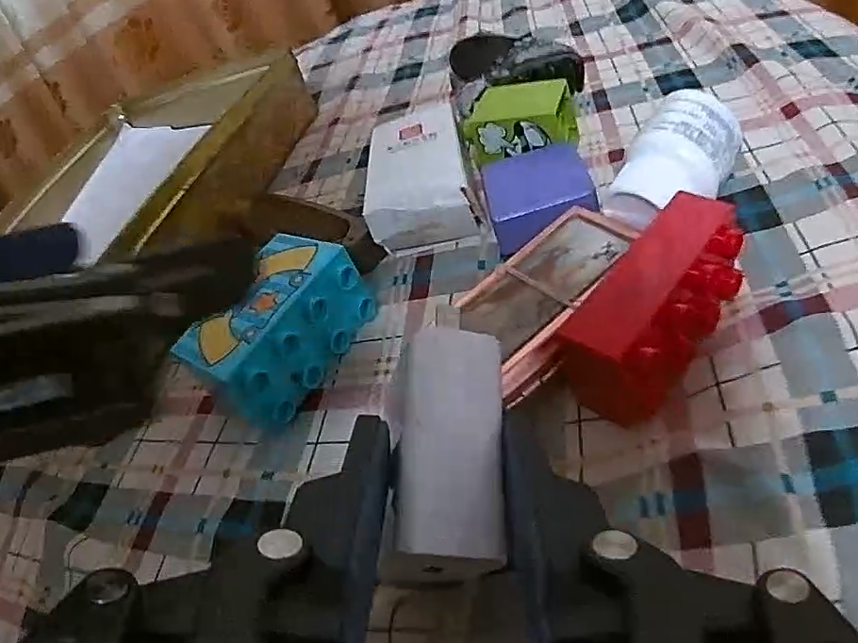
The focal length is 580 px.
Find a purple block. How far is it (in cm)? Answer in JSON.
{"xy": [530, 189], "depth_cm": 20.5}
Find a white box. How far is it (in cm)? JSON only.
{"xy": [420, 202], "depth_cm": 21.5}
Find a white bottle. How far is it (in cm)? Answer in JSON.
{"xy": [687, 146], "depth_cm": 17.3}
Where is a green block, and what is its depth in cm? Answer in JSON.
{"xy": [525, 117], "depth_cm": 22.3}
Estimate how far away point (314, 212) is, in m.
0.254
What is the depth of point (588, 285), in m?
0.165
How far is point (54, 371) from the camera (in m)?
0.076
